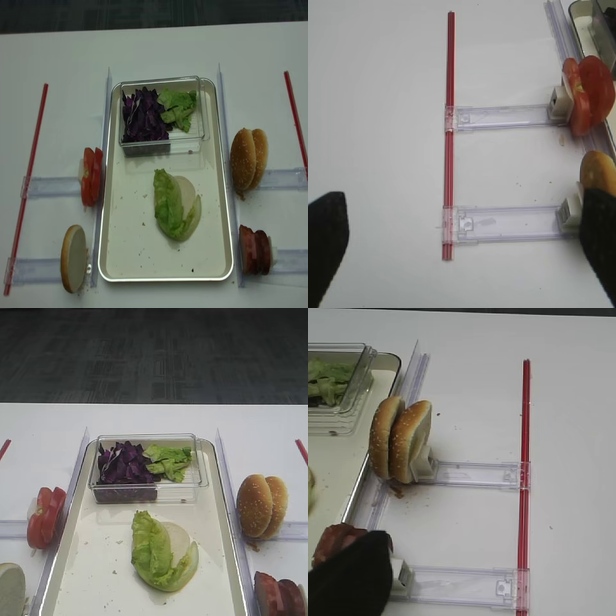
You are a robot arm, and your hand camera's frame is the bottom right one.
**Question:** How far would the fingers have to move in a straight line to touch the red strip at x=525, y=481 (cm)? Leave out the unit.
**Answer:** 28.5

